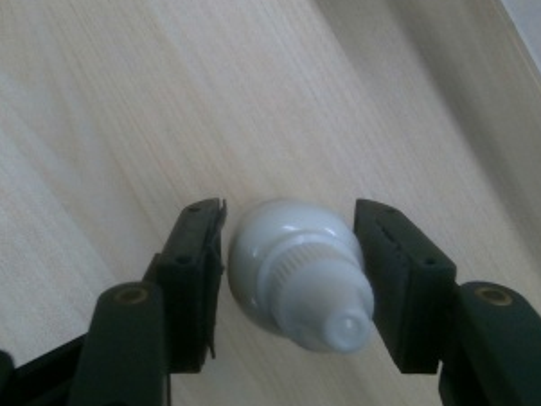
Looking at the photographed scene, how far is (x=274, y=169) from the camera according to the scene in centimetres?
13.4

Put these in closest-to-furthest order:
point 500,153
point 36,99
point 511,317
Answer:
point 511,317
point 36,99
point 500,153

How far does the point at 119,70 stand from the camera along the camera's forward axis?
0.126 m

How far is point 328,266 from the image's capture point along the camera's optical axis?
77 mm

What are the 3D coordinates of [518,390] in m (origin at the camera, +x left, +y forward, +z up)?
(-0.031, 0.051, -0.024)

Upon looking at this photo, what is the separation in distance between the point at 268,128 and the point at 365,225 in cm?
5.3

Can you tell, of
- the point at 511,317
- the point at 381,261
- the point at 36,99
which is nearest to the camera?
the point at 511,317

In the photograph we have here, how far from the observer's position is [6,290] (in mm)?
125

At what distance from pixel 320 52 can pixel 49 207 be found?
4.12 inches

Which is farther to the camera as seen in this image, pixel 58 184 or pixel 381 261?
pixel 58 184

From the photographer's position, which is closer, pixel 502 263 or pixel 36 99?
pixel 36 99

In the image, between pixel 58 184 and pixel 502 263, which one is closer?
pixel 58 184

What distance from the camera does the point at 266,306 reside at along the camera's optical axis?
0.083 m

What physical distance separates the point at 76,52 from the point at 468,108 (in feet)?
0.443

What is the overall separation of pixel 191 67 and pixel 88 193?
5.4 cm

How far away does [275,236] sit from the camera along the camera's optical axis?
8.7 cm

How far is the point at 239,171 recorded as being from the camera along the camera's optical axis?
132 mm

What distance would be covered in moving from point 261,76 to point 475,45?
3.01 inches

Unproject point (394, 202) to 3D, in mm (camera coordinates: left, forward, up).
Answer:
(-43, 140, 0)

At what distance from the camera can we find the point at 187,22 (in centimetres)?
12.8

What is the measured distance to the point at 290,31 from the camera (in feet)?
0.433

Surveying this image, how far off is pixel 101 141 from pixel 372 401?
0.132m

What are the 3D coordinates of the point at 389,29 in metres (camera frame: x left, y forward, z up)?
(-0.041, 0.136, 0.060)
